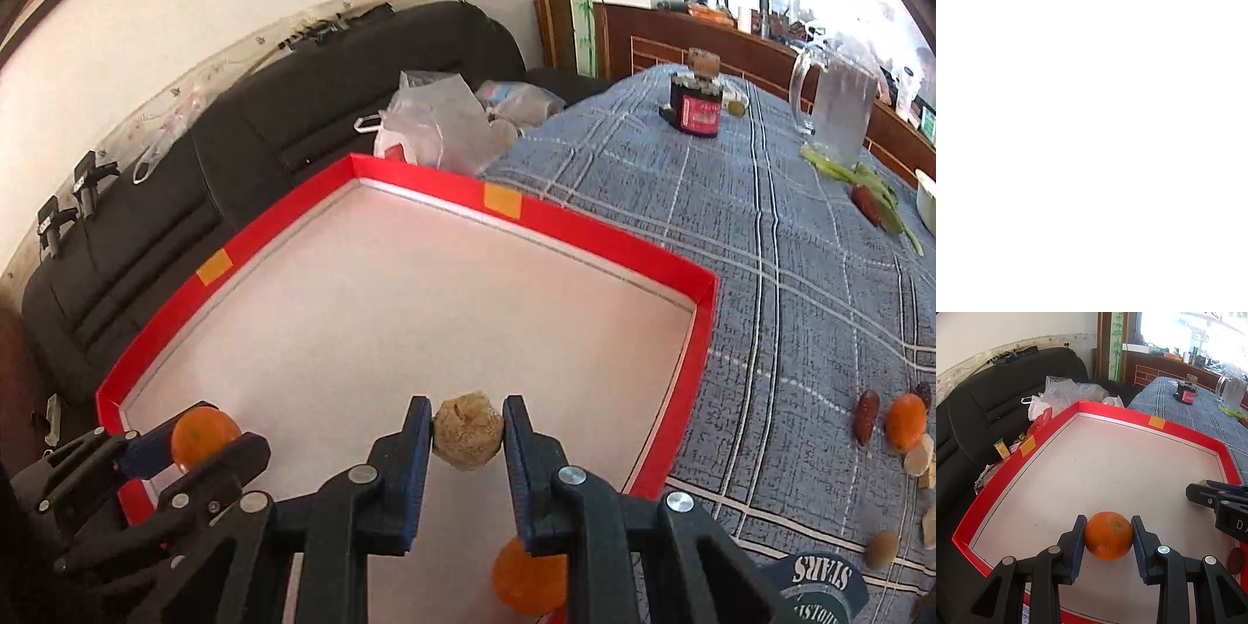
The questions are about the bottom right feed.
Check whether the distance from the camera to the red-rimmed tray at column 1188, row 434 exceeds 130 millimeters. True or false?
True
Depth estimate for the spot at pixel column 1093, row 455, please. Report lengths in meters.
The depth is 0.191 meters.
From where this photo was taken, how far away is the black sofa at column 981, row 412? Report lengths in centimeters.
I'd say 62.2 centimeters.
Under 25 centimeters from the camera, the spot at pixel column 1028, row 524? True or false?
True
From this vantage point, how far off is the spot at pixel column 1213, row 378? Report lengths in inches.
26.4 inches from the camera.
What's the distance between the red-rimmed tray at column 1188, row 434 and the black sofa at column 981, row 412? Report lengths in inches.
Around 33.3 inches, point to point.
